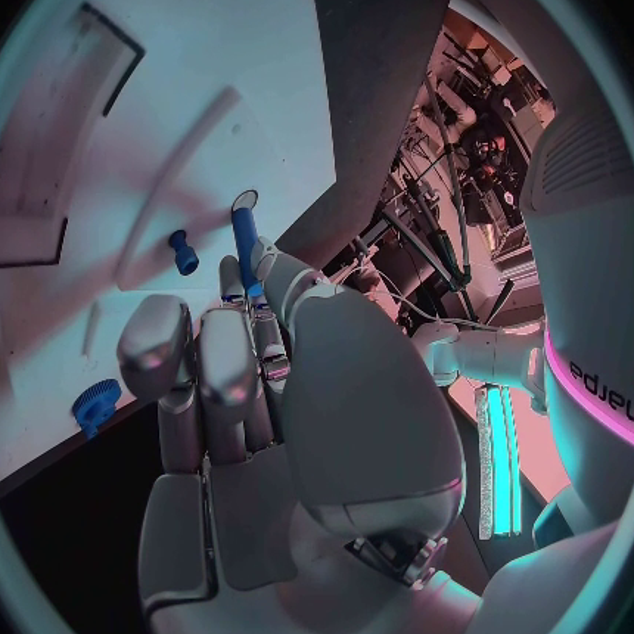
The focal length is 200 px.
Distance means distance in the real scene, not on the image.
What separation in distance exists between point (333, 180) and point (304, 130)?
0.106 meters

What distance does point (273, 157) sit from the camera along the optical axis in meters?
0.119

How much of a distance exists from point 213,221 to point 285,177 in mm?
67

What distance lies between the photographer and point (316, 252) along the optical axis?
1.432 feet

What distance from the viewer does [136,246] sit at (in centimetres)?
8.0

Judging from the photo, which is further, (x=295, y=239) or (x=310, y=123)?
(x=295, y=239)

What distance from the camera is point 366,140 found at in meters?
0.192

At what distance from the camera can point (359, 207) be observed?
15.25 inches

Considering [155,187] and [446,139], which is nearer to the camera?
[155,187]

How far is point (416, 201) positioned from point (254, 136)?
0.695 metres

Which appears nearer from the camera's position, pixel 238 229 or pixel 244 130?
pixel 244 130

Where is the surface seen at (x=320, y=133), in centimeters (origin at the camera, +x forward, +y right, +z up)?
(13.4, 0.4, 11.8)

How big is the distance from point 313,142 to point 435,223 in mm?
628

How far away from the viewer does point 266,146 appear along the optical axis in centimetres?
10.7

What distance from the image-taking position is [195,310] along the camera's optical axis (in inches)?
7.70

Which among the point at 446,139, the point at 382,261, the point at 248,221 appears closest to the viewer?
the point at 248,221

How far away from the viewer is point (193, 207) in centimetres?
9.6

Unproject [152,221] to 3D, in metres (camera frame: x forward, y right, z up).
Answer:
(0.079, -0.087, 0.042)

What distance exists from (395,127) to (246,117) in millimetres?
218

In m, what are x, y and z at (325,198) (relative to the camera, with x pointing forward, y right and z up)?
(0.245, 0.011, 0.125)

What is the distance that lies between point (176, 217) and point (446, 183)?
339.6 centimetres

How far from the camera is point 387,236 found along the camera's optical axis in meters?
1.403

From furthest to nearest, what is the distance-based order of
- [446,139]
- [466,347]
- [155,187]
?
[446,139]
[466,347]
[155,187]
